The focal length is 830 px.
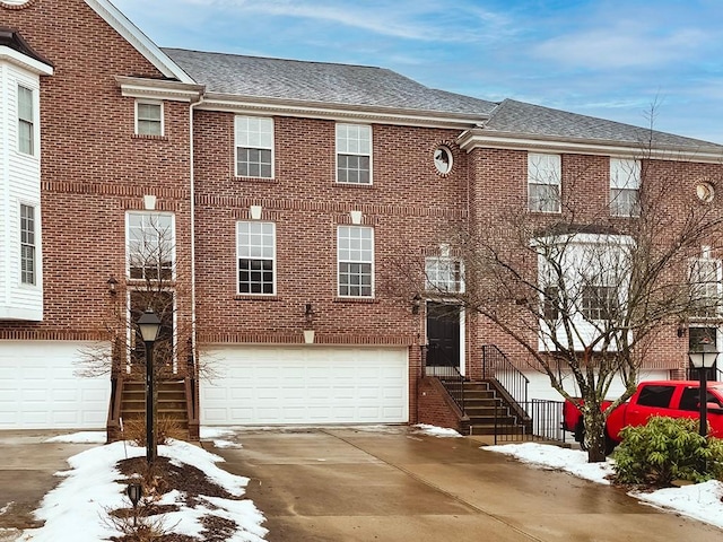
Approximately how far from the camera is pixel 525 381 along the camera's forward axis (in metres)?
20.6

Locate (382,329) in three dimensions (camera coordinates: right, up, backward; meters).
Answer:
(0.55, -1.54, -21.94)

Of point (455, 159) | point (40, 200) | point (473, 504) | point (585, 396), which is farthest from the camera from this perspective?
point (455, 159)

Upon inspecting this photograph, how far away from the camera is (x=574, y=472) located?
46.6ft

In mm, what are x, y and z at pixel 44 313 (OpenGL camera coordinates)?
(-7212, -964, -18891)

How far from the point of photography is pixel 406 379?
72.9 ft

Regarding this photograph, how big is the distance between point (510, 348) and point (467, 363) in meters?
1.21

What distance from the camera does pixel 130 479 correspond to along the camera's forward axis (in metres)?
10.7

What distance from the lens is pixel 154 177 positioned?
781 inches

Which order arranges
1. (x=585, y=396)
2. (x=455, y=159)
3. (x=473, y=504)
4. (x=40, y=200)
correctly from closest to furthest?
(x=473, y=504), (x=585, y=396), (x=40, y=200), (x=455, y=159)

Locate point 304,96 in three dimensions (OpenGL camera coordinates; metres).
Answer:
(-1.49, 4.57, -21.75)

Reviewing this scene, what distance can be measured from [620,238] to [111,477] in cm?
1215

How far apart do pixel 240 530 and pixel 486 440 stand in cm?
1036

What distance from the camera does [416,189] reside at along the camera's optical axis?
22438 millimetres

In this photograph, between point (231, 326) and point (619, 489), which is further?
point (231, 326)

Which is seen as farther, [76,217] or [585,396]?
[76,217]

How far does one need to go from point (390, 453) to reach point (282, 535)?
7.13 meters

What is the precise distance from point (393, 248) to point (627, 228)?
7632mm

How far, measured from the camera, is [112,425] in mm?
15898

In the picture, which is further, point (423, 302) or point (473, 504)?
point (423, 302)

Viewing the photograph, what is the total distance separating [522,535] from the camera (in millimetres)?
9703

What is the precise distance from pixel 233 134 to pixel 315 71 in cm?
458

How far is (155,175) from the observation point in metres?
19.8
